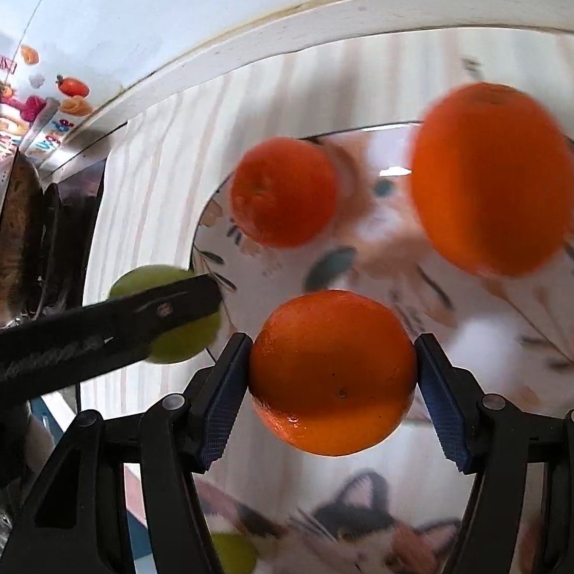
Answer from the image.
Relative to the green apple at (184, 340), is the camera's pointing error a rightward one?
Yes.

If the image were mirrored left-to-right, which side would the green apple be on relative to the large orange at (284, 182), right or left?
Right.

